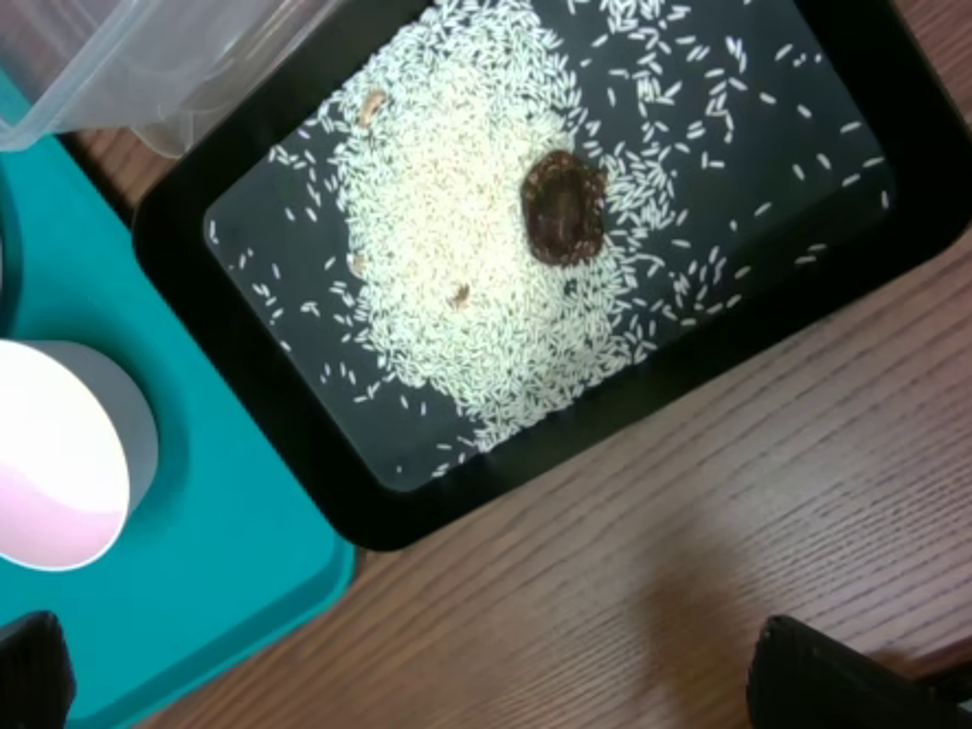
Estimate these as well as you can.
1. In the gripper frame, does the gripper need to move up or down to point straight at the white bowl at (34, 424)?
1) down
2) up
1
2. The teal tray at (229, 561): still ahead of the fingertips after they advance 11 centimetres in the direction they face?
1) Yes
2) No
1
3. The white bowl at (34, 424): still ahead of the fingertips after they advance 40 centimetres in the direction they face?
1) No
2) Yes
1
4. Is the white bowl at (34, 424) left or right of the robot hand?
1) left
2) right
1
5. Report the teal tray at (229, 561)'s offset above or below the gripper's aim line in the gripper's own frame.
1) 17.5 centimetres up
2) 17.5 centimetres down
2
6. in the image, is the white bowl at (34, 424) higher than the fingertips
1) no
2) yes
2
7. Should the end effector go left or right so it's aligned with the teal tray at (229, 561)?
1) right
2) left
2
